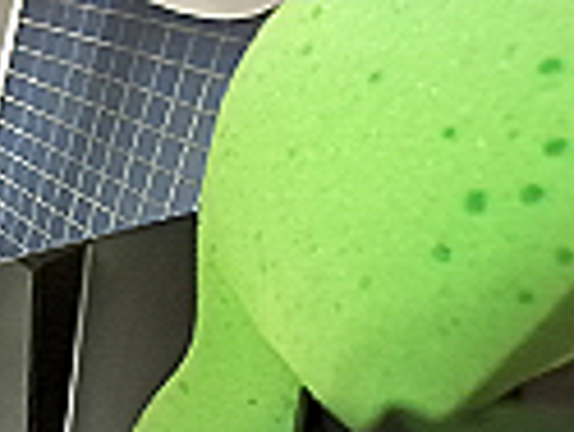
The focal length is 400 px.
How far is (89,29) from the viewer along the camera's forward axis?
674 millimetres

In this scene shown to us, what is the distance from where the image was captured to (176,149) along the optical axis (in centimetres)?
58.6

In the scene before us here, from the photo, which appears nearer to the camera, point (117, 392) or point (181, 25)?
point (117, 392)

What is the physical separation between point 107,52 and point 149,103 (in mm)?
135

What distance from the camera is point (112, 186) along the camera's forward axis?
25.34 inches

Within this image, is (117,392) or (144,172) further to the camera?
(144,172)

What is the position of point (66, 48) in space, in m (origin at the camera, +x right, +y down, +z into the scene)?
(-0.395, -0.301, 0.701)

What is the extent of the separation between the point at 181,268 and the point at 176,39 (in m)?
0.429

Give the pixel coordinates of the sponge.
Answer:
(410,199)

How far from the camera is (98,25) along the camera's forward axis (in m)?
0.665

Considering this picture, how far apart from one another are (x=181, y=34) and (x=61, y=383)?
48.6cm

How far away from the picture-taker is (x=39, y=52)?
2.403ft

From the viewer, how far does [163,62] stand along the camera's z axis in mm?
601

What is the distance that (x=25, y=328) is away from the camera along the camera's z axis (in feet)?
1.038

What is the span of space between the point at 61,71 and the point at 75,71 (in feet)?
0.128

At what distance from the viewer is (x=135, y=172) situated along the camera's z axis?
0.622 m

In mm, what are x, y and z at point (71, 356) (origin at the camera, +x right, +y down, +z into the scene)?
(-186, 121, 336)

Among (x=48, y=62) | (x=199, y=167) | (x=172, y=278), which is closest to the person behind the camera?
(x=172, y=278)
